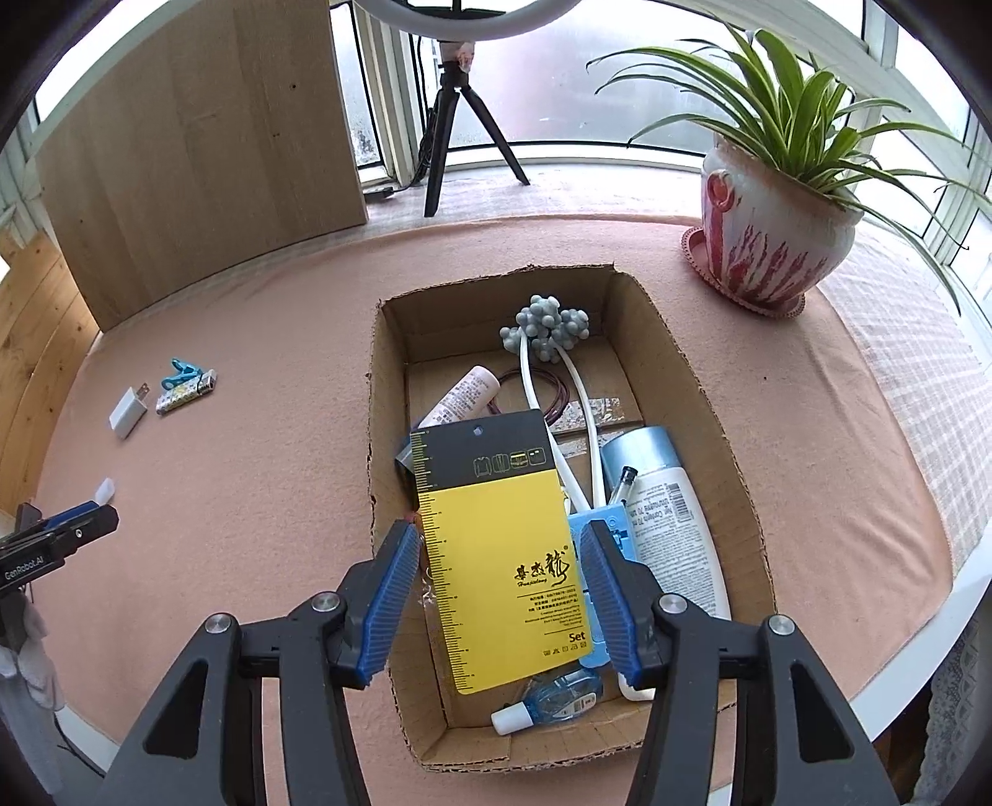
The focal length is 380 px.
Comparing the yellow card with the cardboard box, the object at greater depth is the cardboard box.
The yellow card measures 47 millimeters across.
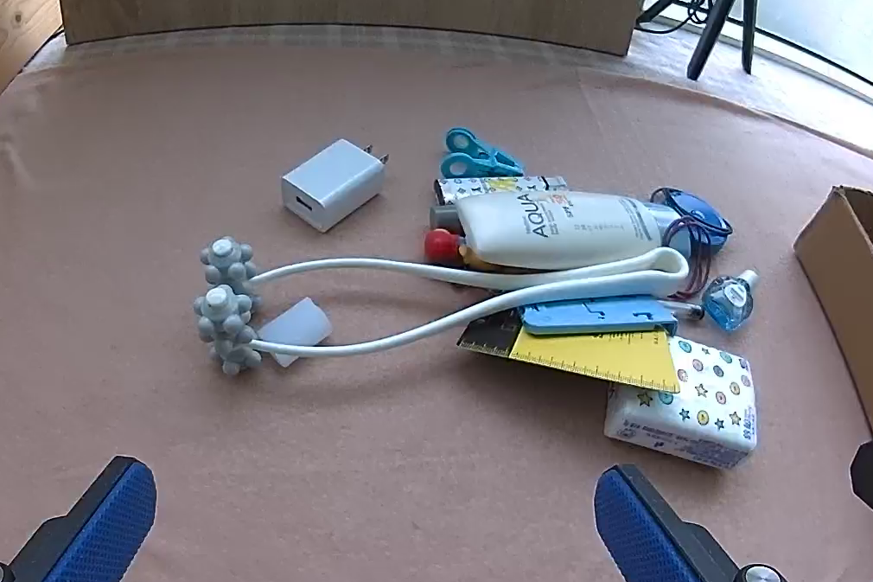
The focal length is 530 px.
Comparing the small blue bottle with the white roller massager, the object at greater depth is the small blue bottle.
The white charger plug measures 53 millimeters across.
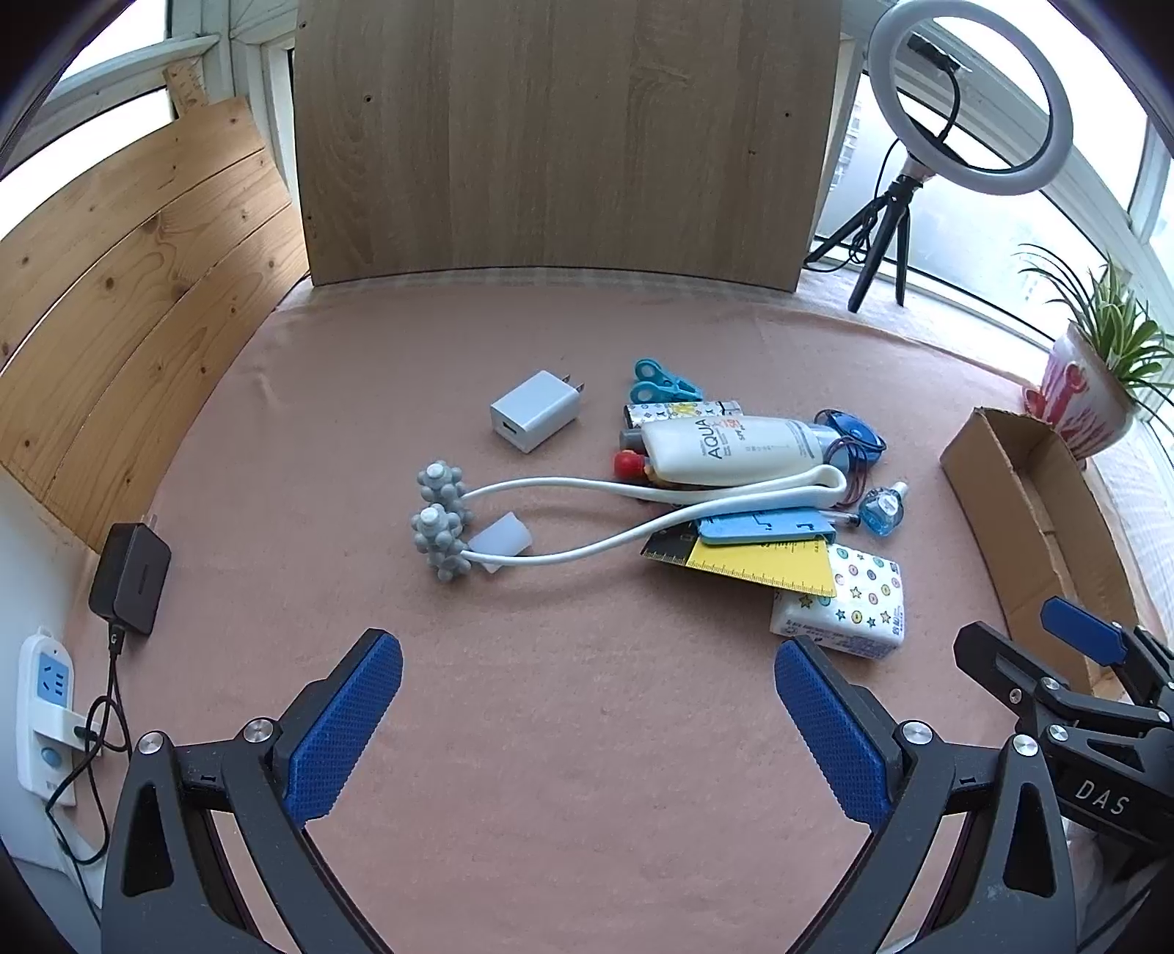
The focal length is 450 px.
Comparing the wooden board with the white charger, the object at greater depth is the wooden board.
The white charger measures 53 millimeters across.
